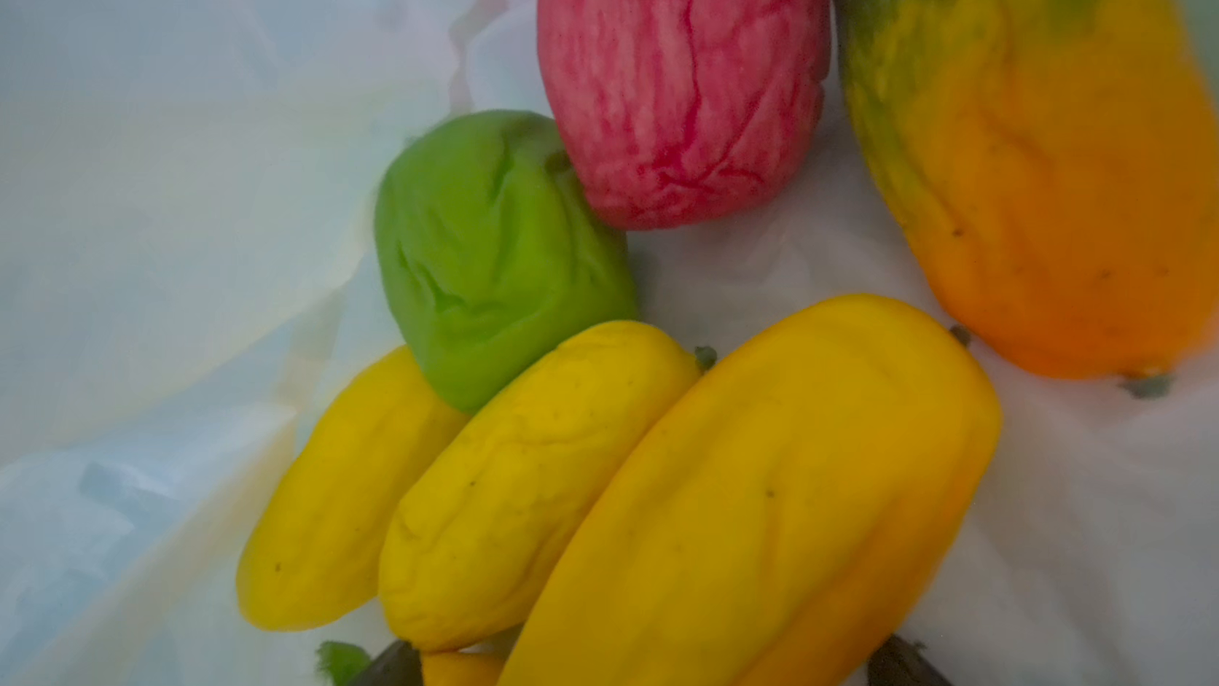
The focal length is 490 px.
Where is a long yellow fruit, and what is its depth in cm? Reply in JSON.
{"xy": [753, 555], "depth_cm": 7.2}
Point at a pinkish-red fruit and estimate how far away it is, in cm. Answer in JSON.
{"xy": [680, 51], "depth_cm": 7.8}
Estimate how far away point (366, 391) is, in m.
0.137
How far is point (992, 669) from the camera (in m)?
0.092
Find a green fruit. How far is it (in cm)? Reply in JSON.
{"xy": [505, 267], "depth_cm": 10.3}
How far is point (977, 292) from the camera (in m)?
0.077
